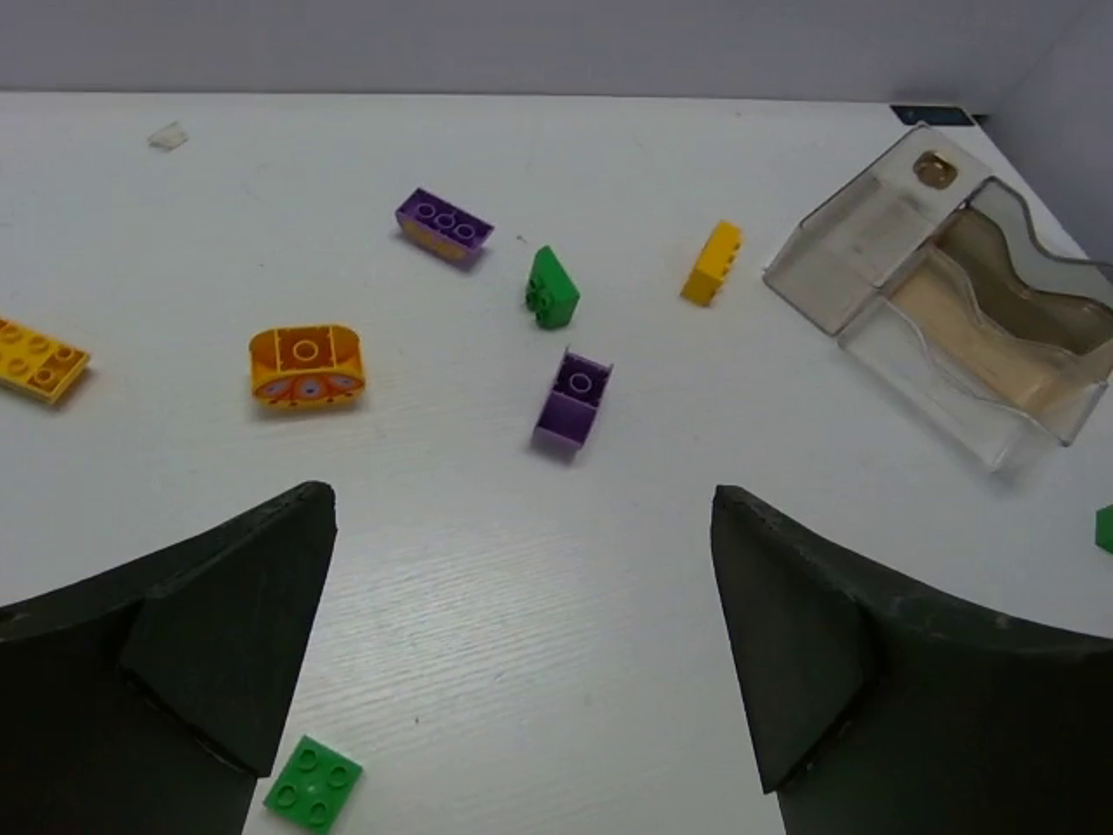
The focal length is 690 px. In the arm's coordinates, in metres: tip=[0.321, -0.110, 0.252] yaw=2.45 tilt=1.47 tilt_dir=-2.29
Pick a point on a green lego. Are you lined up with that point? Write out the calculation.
Green lego: at (310, 790)
Where the gripper would land if it went straight down: (421, 709)
Gap right in the image: about -0.048 m
Gap up in the image: about -0.040 m
Image right, in the arm's axes = (cos(yaw), sin(yaw)) = (cos(2.45), sin(2.45)) = (-0.770, 0.638)
Image up, in the arm's axes = (-sin(yaw), cos(yaw)) = (-0.638, -0.770)
Move = gap right * image right + gap up * image up = -0.048 * (-0.770, 0.638) + (-0.040) * (-0.638, -0.770) = (0.062, 0.000) m
Target = tip + move = (0.321, -0.110) + (0.062, 0.000) = (0.383, -0.110) m
Length of the move = sqrt(0.062^2 + 0.000^2) = 0.062 m
Lined up (within 0.02 m)? 0.062 >= 0.02, so no
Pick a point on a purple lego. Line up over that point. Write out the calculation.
Purple lego: at (430, 221)
Where the gripper would land if it went straight down: (421, 709)
Gap right in the image: about -0.029 m
Gap up in the image: about 0.317 m
Image right, in the arm's axes = (cos(yaw), sin(yaw)) = (cos(2.45), sin(2.45)) = (-0.770, 0.638)
Image up, in the arm's axes = (-sin(yaw), cos(yaw)) = (-0.638, -0.770)
Move = gap right * image right + gap up * image up = -0.029 * (-0.770, 0.638) + 0.317 * (-0.638, -0.770) = (-0.180, -0.263) m
Target = tip + move = (0.321, -0.110) + (-0.180, -0.263) = (0.141, -0.373) m
Length of the move = sqrt((-0.180)^2 + (-0.263)^2) = 0.319 m
Already lined up (within 0.02 m)? 0.319 >= 0.02, so no
